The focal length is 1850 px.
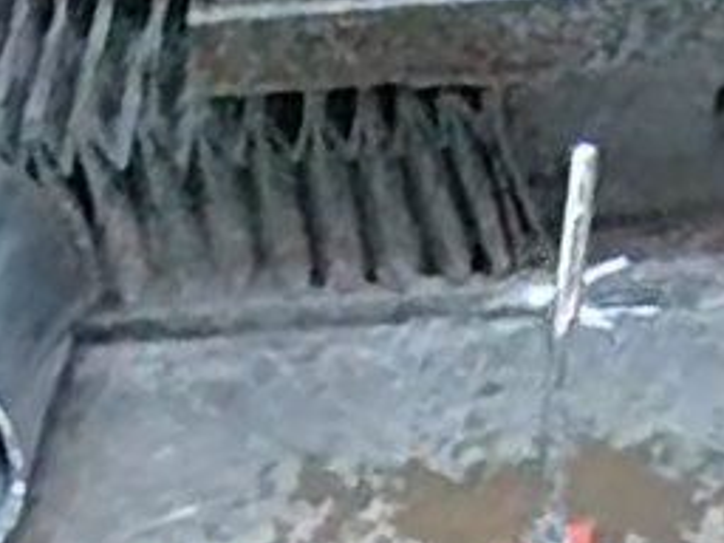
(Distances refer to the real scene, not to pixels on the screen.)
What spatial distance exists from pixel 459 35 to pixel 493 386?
0.418 ft

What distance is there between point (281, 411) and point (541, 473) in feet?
0.299

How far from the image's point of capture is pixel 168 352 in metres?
0.634

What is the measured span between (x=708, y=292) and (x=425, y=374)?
10.2 centimetres

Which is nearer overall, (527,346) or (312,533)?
(312,533)

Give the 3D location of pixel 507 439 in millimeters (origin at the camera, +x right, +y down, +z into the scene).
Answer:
(46, 53, 577)

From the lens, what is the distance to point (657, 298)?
0.628 m

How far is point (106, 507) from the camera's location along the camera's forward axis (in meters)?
0.567

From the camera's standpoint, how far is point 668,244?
65.0 centimetres

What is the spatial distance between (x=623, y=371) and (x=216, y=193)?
0.148 metres

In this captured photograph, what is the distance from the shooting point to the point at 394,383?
0.611 metres

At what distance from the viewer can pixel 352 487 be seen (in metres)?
0.561

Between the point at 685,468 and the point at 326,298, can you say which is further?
the point at 326,298

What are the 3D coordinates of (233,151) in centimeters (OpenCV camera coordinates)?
(-4.2, -3.9, 60.5)

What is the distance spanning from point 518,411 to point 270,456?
0.081 metres

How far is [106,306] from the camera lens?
64.4cm

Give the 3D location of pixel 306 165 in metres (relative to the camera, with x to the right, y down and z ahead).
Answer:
(-0.018, -0.035, 0.609)

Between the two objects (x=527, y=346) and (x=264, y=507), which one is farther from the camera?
(x=527, y=346)

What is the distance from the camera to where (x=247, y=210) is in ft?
2.048

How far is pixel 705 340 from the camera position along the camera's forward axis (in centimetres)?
60.8

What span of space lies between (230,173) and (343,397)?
0.083m
